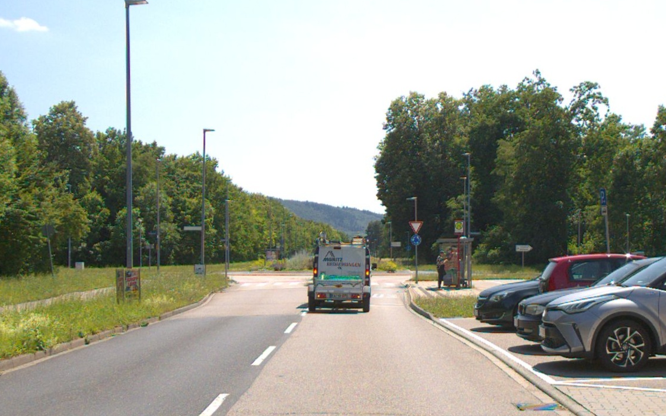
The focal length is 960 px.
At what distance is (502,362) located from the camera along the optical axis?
46.4 feet

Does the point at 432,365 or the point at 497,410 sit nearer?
the point at 497,410

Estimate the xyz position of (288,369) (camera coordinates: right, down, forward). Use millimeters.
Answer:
(-624, 2175, 13491)

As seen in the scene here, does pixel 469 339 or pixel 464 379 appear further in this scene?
pixel 469 339

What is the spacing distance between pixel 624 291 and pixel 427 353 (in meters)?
4.23

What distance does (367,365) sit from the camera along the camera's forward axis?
1390 cm

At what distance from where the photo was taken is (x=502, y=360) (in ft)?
47.6

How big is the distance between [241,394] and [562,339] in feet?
14.7

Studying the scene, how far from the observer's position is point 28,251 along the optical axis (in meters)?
53.2

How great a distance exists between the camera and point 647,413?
9244mm

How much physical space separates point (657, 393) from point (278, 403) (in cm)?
418

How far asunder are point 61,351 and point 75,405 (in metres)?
6.71

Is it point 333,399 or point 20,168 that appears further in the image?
point 20,168

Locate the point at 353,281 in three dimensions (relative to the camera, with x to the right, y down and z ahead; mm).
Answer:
(619, 2093, 28677)

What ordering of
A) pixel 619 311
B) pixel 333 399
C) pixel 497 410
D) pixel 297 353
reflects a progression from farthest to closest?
pixel 297 353, pixel 619 311, pixel 333 399, pixel 497 410

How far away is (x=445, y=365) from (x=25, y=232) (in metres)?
38.6

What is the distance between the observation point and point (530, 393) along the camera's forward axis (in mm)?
11082

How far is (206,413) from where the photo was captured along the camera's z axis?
9.61m

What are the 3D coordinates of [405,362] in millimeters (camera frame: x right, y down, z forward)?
(1088, 2221, 14303)

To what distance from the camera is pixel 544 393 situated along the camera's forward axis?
1107 centimetres

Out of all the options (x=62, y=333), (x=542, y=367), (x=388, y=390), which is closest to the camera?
(x=388, y=390)

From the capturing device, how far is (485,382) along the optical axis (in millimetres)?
12001

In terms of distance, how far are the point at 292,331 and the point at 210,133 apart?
119 ft
